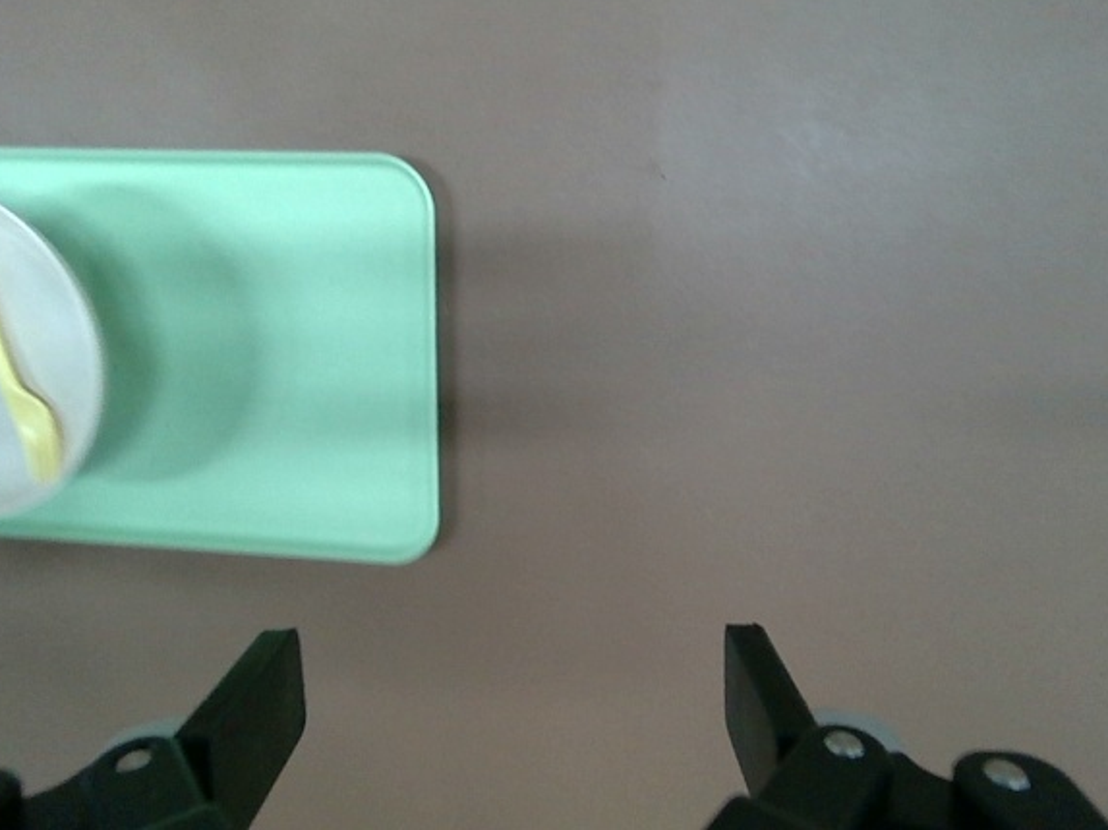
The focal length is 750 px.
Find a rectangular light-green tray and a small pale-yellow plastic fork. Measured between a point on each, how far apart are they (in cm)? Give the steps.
Rectangular light-green tray: pixel (260, 283), depth ~ 48.0 cm
Small pale-yellow plastic fork: pixel (37, 424), depth ~ 49.3 cm
Difference across the image ~ 18.0 cm
Depth difference = 49.3 - 48.0 = 1.3 cm
Distance = sqrt(difference across the image**2 + depth difference**2) = sqrt(18.0**2 + 1.3**2) = 18.0 cm
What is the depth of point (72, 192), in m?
0.479
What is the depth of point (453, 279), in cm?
47.0
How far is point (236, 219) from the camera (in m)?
0.472
